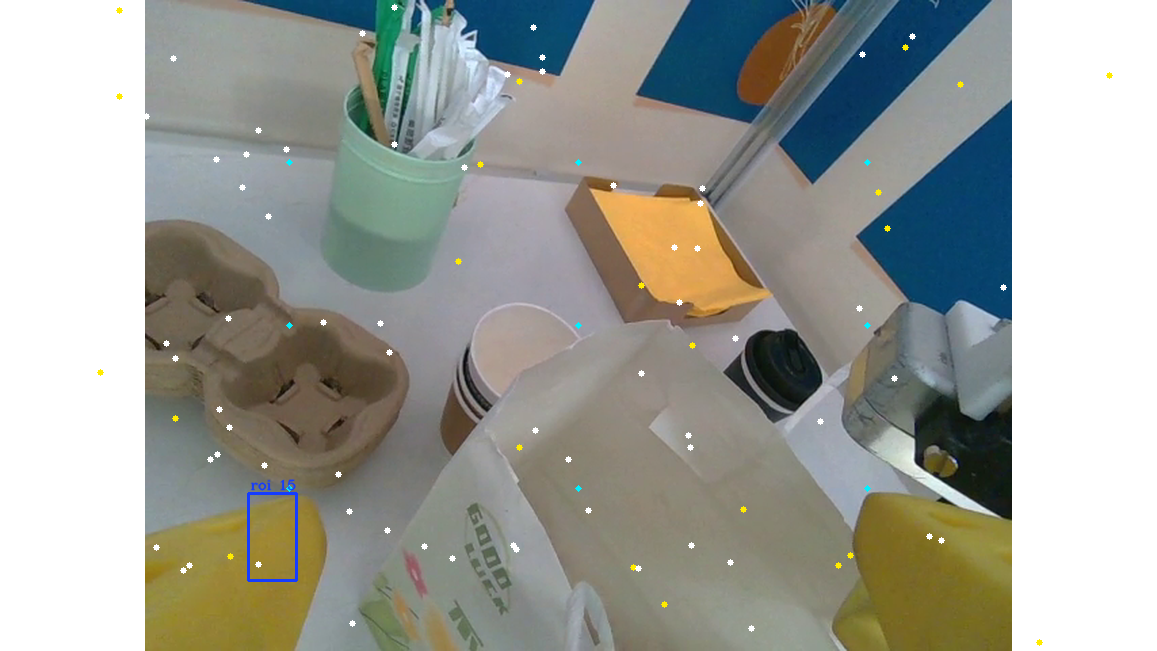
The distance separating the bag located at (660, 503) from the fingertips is 20 centimeters.
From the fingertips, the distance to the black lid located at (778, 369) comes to 45 centimeters.
